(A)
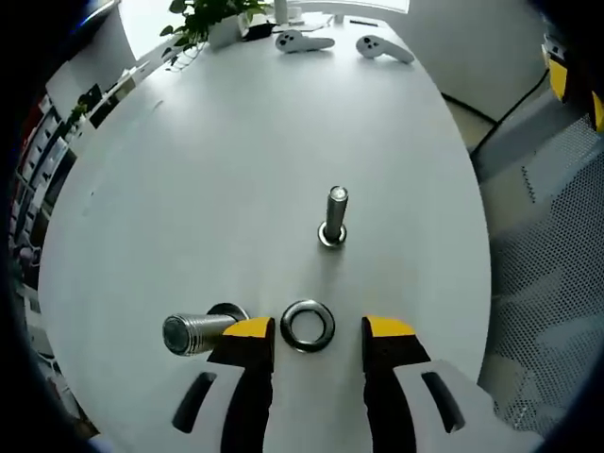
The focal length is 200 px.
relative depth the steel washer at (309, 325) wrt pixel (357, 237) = -0.9 inches.
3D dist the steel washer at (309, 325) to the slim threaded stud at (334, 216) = 3.0 inches.
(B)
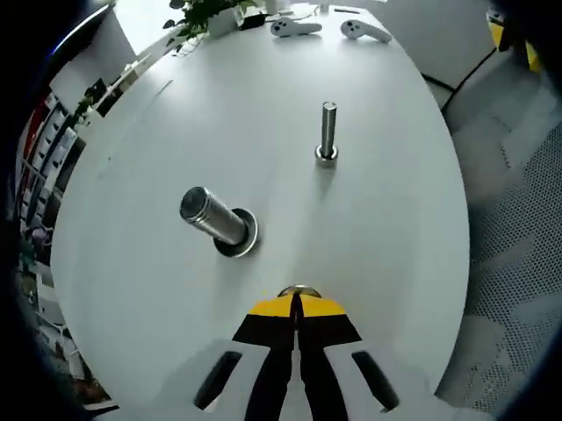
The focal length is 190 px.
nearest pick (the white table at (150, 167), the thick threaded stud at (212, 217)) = The thick threaded stud.
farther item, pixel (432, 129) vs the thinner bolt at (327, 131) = Pixel (432, 129).
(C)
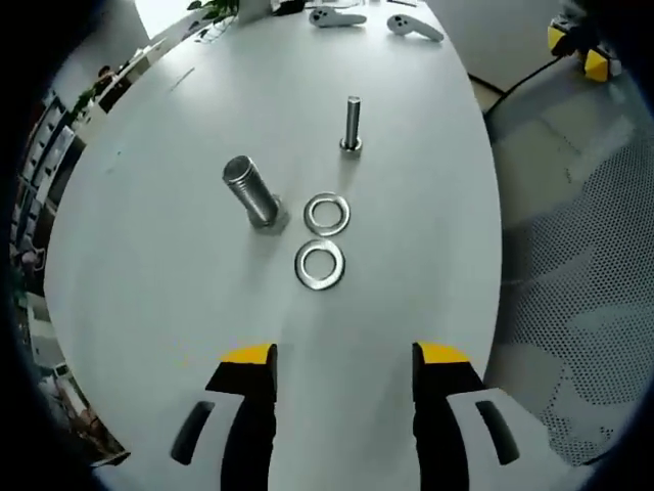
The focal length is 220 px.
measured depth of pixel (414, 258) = 6.3 inches.
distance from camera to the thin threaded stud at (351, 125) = 5.7 inches.
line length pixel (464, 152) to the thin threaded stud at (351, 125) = 5.3 inches.
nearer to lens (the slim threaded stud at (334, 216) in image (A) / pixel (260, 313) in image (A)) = The slim threaded stud at (334, 216) in image (A).
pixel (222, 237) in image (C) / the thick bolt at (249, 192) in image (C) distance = 2.8 inches.
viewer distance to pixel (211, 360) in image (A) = 2.4 inches.
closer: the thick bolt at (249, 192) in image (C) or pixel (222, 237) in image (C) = The thick bolt at (249, 192) in image (C).
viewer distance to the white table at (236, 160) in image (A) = 7.2 inches.
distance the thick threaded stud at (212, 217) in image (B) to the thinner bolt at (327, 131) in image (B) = 3.7 inches.
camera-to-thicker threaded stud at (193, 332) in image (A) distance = 2.5 inches.
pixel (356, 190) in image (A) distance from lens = 6.5 inches.
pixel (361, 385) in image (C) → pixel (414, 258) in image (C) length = 4.1 inches.
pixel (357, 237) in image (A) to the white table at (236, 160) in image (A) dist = 5.4 inches.
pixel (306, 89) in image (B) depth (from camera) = 8.1 inches.
